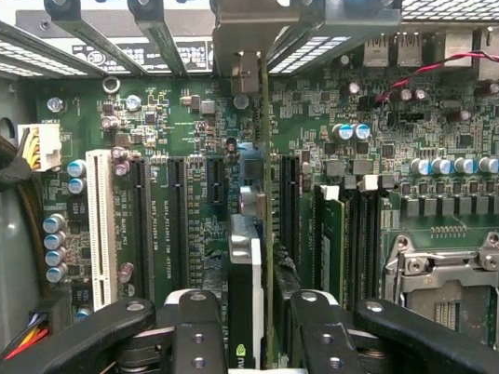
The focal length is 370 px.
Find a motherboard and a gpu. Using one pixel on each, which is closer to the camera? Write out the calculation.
Motherboard: pixel (165, 196), depth ~ 20.2 cm
Gpu: pixel (244, 282), depth ~ 13.2 cm
Depths: 13.2 < 20.2
Closer to the camera: gpu
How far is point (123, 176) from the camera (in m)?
0.195
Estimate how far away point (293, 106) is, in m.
0.202
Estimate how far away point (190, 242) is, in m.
0.205
